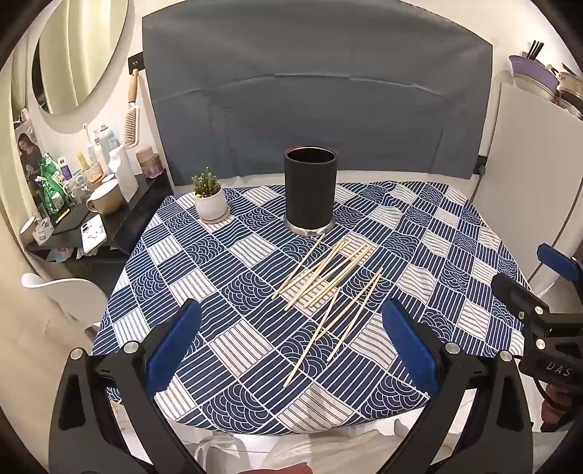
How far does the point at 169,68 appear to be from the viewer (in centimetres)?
42.1

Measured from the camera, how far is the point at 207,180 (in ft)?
1.546

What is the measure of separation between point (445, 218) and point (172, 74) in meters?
0.864

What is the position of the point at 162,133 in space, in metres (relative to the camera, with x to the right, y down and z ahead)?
(-0.399, -0.322, 0.556)

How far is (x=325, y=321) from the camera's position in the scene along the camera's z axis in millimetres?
324

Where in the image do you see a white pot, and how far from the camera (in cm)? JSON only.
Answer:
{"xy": [210, 200], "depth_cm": 47.0}

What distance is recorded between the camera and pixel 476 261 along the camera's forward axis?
1.267 feet

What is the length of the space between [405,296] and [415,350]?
32.1 centimetres

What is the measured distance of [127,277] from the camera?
0.384 metres

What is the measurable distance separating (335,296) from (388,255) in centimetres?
15.2

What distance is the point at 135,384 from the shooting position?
1.77 inches

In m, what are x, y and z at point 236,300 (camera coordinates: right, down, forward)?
(-0.091, 0.105, 0.355)

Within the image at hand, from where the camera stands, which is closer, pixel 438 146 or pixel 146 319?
pixel 146 319

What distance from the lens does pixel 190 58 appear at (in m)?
0.415

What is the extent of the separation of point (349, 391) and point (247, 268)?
27.5 cm

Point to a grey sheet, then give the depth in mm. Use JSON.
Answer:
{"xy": [313, 91], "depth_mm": 512}

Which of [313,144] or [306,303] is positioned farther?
[313,144]

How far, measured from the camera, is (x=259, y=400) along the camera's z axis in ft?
0.760

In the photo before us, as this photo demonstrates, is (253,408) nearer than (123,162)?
Yes
